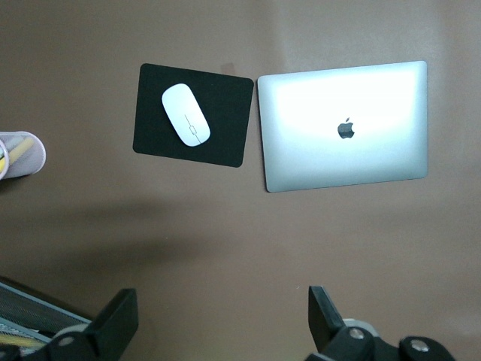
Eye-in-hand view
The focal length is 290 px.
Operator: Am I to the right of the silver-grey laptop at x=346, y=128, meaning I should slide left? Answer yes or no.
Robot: no
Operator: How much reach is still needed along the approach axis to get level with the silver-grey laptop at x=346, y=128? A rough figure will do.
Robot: 38 cm
